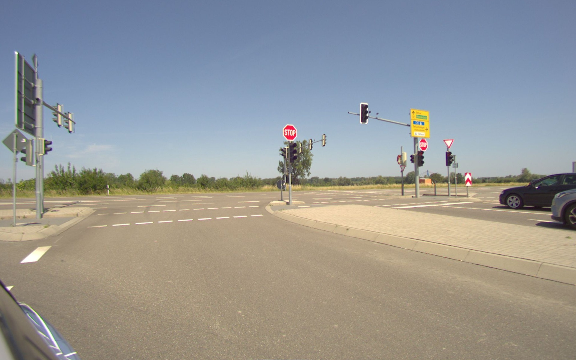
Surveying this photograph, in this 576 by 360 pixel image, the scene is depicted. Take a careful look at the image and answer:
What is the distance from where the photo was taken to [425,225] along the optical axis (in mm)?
7352

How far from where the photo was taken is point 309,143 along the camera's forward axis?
120 feet

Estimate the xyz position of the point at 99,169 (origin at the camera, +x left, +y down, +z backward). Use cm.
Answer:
(2133, -101, -3476)

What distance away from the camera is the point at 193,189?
3937 centimetres

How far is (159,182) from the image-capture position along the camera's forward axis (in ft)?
127

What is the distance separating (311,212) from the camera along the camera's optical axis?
1110 centimetres

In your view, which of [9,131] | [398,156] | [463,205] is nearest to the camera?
[9,131]

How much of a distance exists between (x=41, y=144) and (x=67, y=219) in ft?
13.0

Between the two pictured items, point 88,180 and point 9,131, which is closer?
point 9,131

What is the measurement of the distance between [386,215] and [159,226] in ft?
23.9

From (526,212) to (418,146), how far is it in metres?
11.7

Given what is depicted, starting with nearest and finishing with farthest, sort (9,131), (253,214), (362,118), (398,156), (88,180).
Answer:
(9,131) → (253,214) → (362,118) → (398,156) → (88,180)

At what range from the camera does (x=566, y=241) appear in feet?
17.1

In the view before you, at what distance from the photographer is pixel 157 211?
1470 centimetres

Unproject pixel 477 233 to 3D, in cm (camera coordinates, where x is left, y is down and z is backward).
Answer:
(-396, 108, -610)

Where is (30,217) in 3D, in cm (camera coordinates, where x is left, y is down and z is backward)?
(1050, 154, -1242)

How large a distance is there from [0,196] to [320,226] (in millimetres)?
37774

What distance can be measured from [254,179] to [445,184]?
39538 mm

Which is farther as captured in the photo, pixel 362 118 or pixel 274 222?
pixel 362 118

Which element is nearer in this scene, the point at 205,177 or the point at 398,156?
the point at 398,156

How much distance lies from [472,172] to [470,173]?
25 cm

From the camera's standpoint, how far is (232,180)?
41768 millimetres

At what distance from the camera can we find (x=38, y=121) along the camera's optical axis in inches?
529
